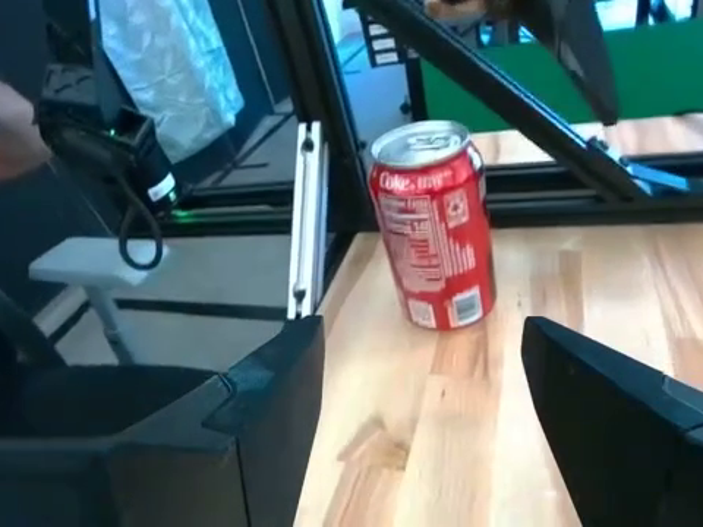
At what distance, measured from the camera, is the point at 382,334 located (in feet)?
1.061

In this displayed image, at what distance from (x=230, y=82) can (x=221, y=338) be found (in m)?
1.815

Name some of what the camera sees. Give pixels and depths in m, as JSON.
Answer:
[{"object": "red can", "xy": [434, 224], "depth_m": 0.252}]

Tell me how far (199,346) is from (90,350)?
453 millimetres

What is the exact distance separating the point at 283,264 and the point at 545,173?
239 mm

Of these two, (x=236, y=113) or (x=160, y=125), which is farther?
(x=236, y=113)

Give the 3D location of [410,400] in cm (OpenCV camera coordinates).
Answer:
(3.5, 7.9, 27.5)

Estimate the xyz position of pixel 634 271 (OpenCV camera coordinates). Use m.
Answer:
(0.191, 0.005, 0.305)

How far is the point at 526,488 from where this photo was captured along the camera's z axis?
21.7 cm

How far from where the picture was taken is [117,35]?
2.364 meters

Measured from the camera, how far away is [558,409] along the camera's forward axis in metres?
0.087

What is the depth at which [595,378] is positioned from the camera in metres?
0.074

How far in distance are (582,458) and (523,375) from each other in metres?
0.197

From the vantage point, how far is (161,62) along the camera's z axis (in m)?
2.455

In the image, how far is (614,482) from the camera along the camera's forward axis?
0.229 feet

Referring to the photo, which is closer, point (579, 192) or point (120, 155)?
point (579, 192)

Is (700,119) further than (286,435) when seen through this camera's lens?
Yes

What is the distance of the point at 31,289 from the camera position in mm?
2052
